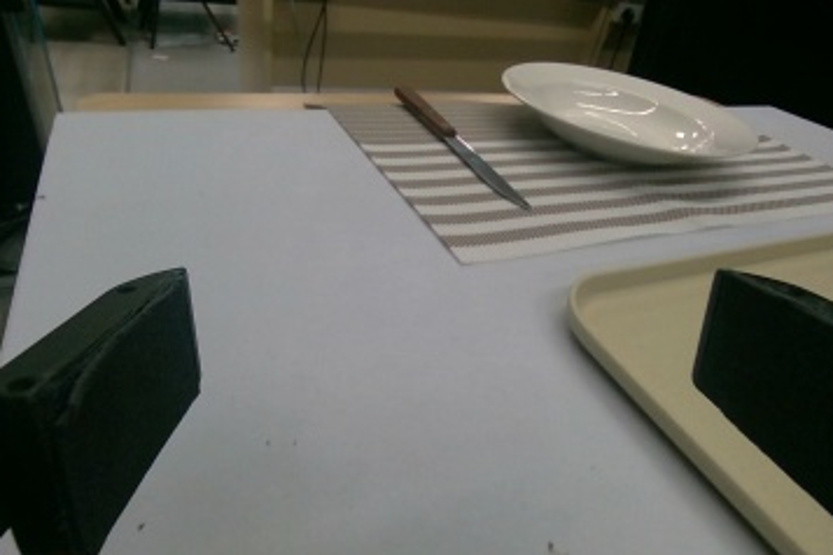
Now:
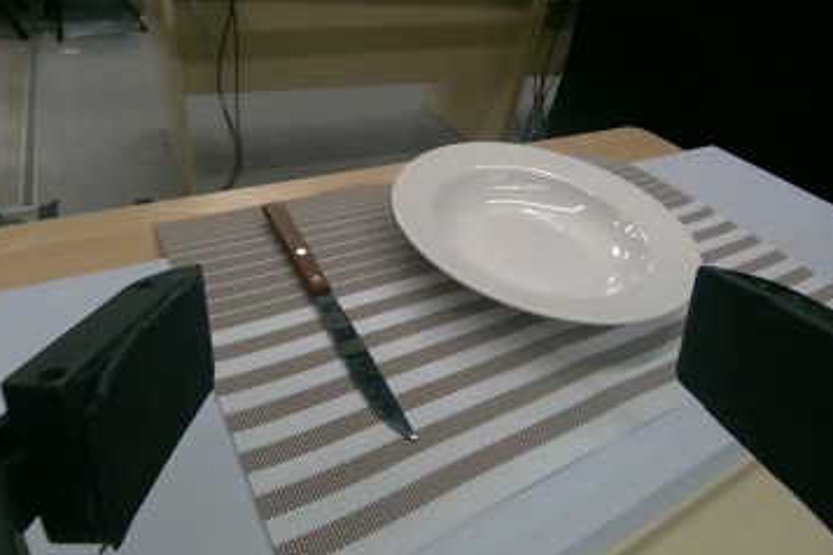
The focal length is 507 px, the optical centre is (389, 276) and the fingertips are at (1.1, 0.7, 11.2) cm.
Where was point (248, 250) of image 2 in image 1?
[387, 113]
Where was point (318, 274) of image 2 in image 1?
[447, 124]
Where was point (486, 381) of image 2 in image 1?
[581, 193]
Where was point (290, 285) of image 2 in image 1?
[423, 132]
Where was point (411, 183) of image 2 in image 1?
[518, 76]
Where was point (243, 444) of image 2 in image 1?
[407, 193]
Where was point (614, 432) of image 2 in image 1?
[686, 228]
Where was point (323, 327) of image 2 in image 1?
[452, 153]
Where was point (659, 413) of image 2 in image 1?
[721, 226]
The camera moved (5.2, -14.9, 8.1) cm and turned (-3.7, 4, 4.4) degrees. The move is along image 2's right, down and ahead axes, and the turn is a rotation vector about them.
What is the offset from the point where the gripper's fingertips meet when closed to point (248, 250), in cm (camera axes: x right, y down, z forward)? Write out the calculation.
In image 1: (387, 113)
Lens distortion: small
With the camera's turn undone = (387, 113) rotated by (3.7, -4, -4.4) degrees = (337, 77)
Disparity in y = 77 - 250 = -173 px
Pixels from centre = 77 - 276 = -199 px
Depth = (focal length * move down - pixels from centre * move ahead) / disparity = (507 * (-14.9) - (-199) * 8.1) / (-173) = (-7554.3 - (-1611.9)) / (-173) = -5942.4 / (-173) = 34.3 cm
Right of the camera = (x - centre x) * depth / focal length = (248 - 389) * 34.3 / 507 = -9.5 cm
Down from the camera = (y - centre y) * depth / focal length = (250 - 276) * 34.3 / 507 = -1.8 cm
From the fingertips = (right, down, depth) - fingertips = (-9.5, -1.8, 34.3) - (1.1, 0.7, 11.2) = (-10.6, -2.5, 23.1) cm
Between the fingers? no
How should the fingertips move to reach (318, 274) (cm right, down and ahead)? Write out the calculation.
In image 1: (447, 124)
Lens distortion: small
With the camera's turn undone = (447, 124) rotated by (3.7, -4, -4.4) degrees = (399, 86)
Disparity in y = 86 - 274 = -188 px
Pixels from centre = 86 - 276 = -190 px
Depth = (focal length * move down - pixels from centre * move ahead) / disparity = (507 * (-14.9) - (-190) * 8.1) / (-188) = (-7554.3 - (-1539)) / (-188) = -6015.3 / (-188) = 32.0 cm
Right of the camera = (x - centre x) * depth / focal length = (318 - 389) * 32.0 / 507 = -4.5 cm
Down from the camera = (y - centre y) * depth / focal length = (274 - 276) * 32.0 / 507 = -0.1 cm
From the fingertips = (right, down, depth) - fingertips = (-4.5, -0.1, 32.0) - (1.1, 0.7, 11.2) = (-5.6, -0.8, 20.8) cm
Between the fingers? no
